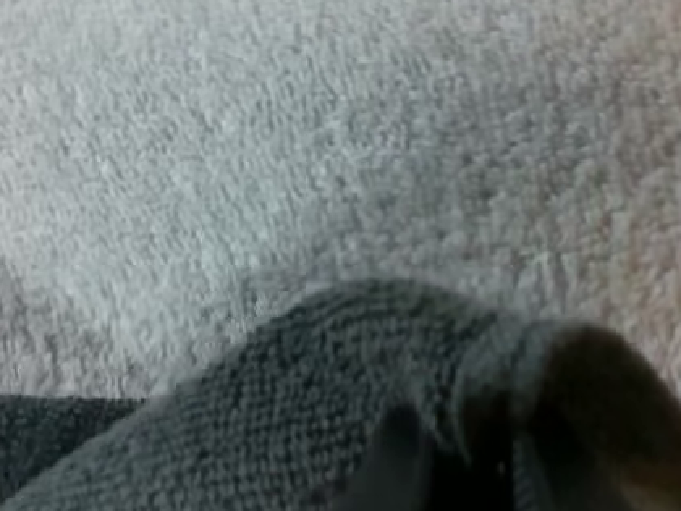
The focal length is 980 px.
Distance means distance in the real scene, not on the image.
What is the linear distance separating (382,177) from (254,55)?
4.0 cm

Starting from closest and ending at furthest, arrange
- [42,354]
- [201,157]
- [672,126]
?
[672,126] → [201,157] → [42,354]

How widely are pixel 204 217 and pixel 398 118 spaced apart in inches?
2.10

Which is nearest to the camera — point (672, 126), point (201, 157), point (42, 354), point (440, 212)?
point (672, 126)

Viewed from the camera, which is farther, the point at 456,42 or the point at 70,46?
the point at 70,46

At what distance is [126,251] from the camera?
9.47 inches

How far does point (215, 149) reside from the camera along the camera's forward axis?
226mm

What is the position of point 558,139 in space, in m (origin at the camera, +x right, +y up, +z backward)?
(0.043, 0.023, -0.191)

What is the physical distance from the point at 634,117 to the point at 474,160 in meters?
0.033

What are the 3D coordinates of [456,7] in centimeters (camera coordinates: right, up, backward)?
(2.3, 5.0, -19.7)

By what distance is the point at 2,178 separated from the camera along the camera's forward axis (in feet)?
0.835

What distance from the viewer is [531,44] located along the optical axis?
0.629 feet

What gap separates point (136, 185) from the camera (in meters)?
0.237

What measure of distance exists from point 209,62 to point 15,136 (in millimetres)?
59

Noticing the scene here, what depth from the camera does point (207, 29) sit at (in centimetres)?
22.4

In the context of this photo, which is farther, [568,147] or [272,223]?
[272,223]

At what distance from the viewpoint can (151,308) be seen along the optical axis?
23.9 centimetres

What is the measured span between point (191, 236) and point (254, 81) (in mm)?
39

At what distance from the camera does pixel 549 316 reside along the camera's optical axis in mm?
196

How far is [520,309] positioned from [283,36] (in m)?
0.078

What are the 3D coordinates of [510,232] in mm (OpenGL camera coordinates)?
(34, 5, -198)

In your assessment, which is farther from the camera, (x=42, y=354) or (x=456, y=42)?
(x=42, y=354)

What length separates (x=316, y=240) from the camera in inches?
8.58
